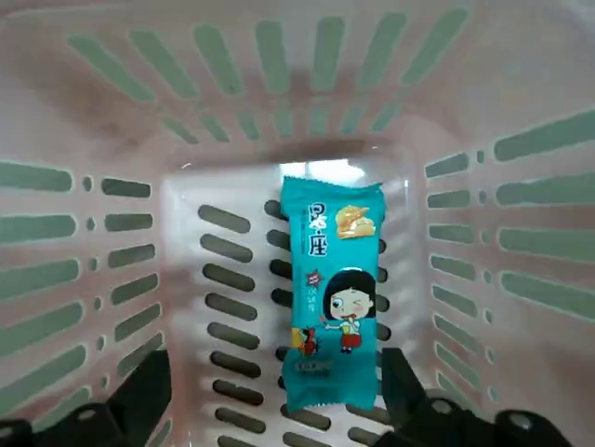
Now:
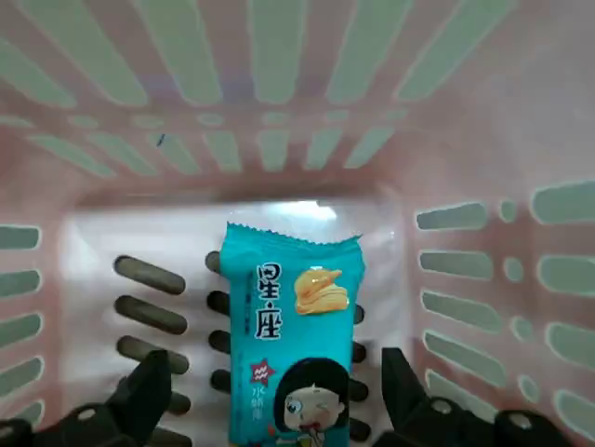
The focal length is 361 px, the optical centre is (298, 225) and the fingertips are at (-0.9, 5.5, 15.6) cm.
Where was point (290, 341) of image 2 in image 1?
[333, 257]
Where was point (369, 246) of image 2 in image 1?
[389, 191]
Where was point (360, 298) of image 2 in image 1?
[383, 233]
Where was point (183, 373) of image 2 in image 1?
[251, 291]
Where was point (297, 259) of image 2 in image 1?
[337, 200]
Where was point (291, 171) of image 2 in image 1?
[330, 137]
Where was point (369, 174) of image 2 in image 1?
[386, 138]
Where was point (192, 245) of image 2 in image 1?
[254, 196]
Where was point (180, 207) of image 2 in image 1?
[244, 167]
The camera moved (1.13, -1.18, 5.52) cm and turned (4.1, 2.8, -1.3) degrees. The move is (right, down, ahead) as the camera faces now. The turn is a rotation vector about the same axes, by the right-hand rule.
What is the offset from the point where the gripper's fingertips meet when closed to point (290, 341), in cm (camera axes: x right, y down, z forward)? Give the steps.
Match in image 1: (333, 257)
Lens distortion: small
Corrected for the turn = (333, 257) rotated by (-4.1, -2.8, 1.3) degrees = (314, 284)
Disparity in y = 284 − 341 = -57 px
Pixels from centre = 284 − 225 = 59 px
Depth = (focal length × move down − pixels from centre × move ahead) ÷ disparity = (361 × (-1.18) − 59 × 5.52) ÷ (-57) = (-425.98 − 325.68) ÷ (-57) = -751.66 ÷ (-57) = 13.2 cm
Right of the camera = (x − centre x) × depth ÷ focal length = (290 − 298) × 13.2 ÷ 361 = -0.3 cm
Down from the camera = (y − centre y) × depth ÷ focal length = (341 − 225) × 13.2 ÷ 361 = 4.2 cm
Offset = (right, down, depth) − fingertips = (-0.3, 4.2, 13.2) − (-0.9, 5.5, 15.6) = (0.6, -1.3, -2.4) cm
If I closed now, would that point be between the fingertips? maybe
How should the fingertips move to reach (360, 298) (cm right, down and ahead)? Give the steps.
Match in image 1: (383, 233)
Lens distortion: small
Corrected for the turn = (383, 233) rotated by (-4.1, -2.8, 1.3) degrees = (364, 260)
Disparity in y = 260 − 298 = -38 px
Pixels from centre = 260 − 225 = 35 px
Depth = (focal length × move down − pixels from centre × move ahead) ÷ disparity = (361 × (-1.18) − 35 × 5.52) ÷ (-38) = (-425.98 − 193.2) ÷ (-38) = -619.18 ÷ (-38) = 16.3 cm
Right of the camera = (x − centre x) × depth ÷ focal length = (360 − 298) × 16.3 ÷ 361 = 2.8 cm
Down from the camera = (y − centre y) × depth ÷ focal length = (298 − 225) × 16.3 ÷ 361 = 3.3 cm
Offset = (right, down, depth) − fingertips = (2.8, 3.3, 16.3) − (-0.9, 5.5, 15.6) = (3.7, -2.2, 0.7) cm
If I closed now, would that point be between the fingertips? no
